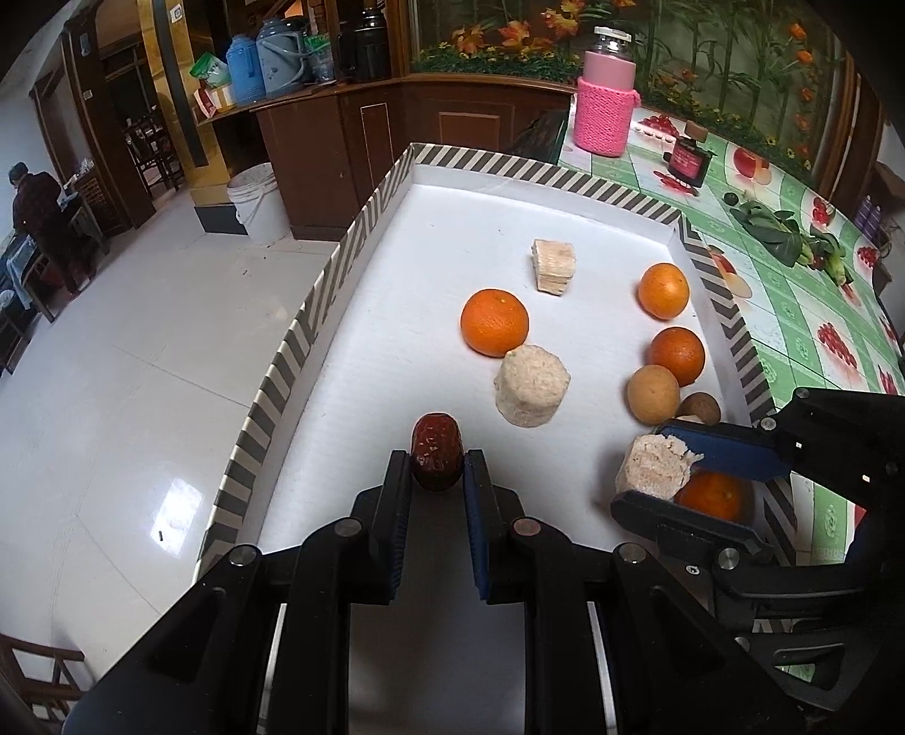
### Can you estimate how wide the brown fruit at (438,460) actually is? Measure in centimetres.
Roughly 2 centimetres

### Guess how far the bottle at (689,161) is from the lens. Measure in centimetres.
Roughly 31 centimetres

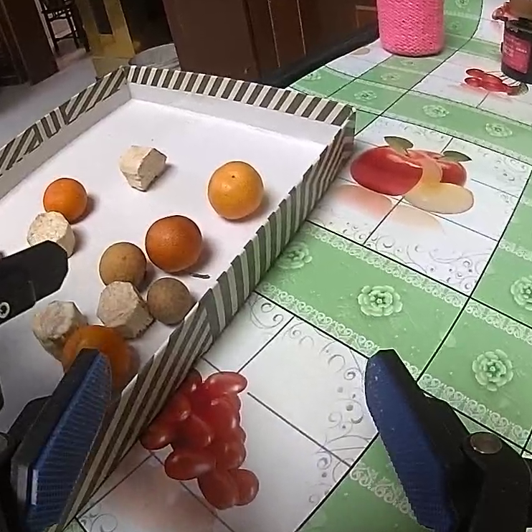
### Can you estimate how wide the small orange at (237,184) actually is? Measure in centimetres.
Roughly 3 centimetres

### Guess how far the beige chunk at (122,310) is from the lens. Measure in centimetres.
Roughly 21 centimetres

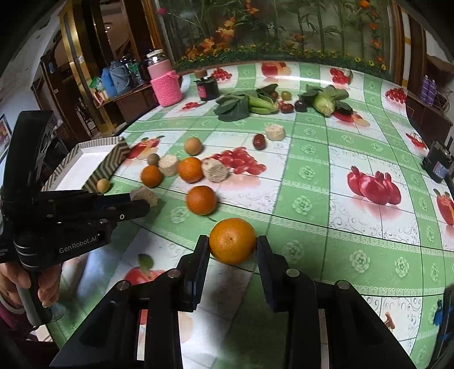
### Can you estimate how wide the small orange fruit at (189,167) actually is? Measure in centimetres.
Roughly 3 centimetres

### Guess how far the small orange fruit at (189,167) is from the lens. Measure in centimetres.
Roughly 20 centimetres

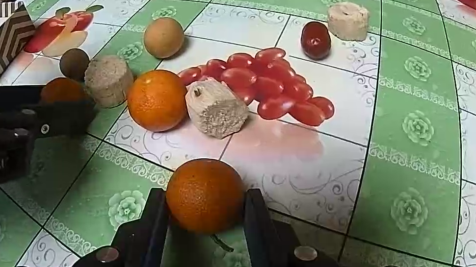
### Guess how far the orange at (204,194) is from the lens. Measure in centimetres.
Roughly 10 centimetres

